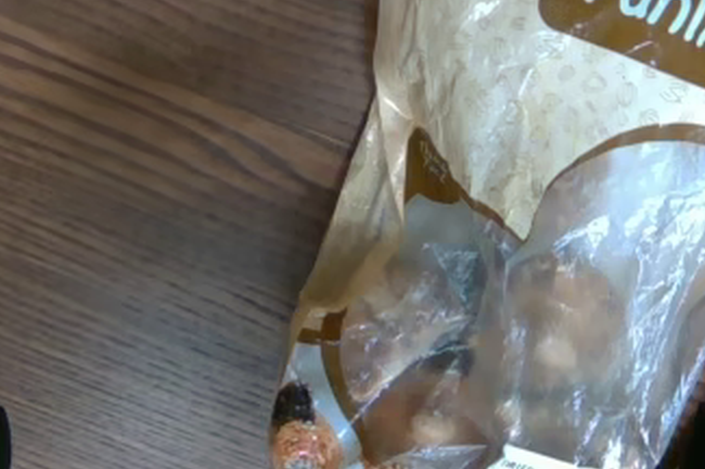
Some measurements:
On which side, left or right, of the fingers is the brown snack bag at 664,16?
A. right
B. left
A

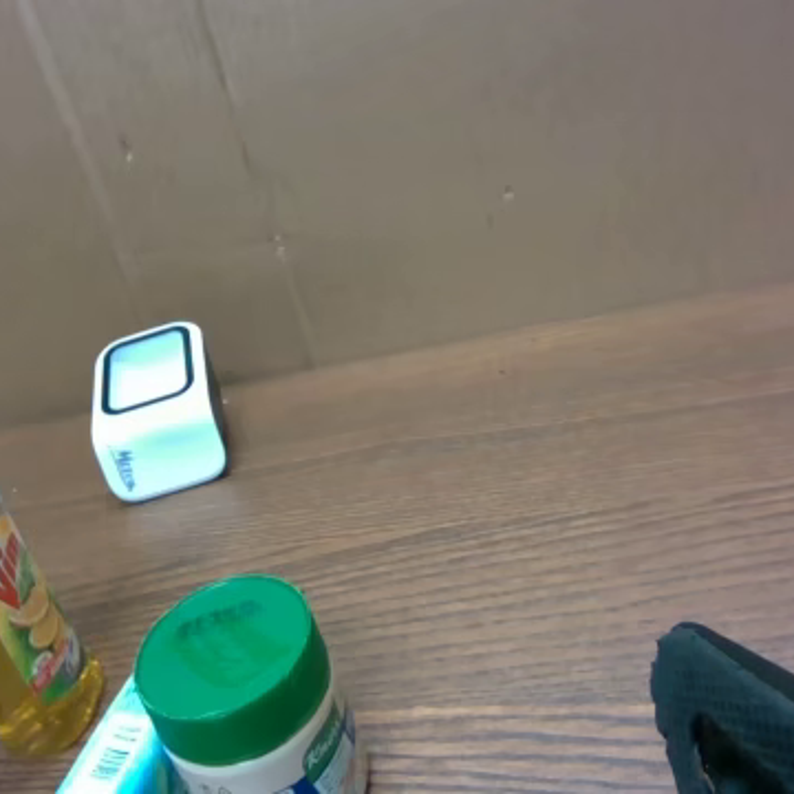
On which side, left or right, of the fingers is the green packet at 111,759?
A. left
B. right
A

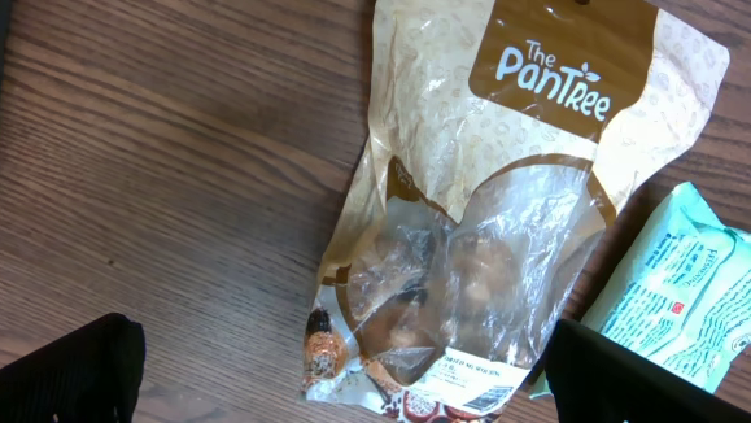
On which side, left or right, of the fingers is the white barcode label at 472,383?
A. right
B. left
A

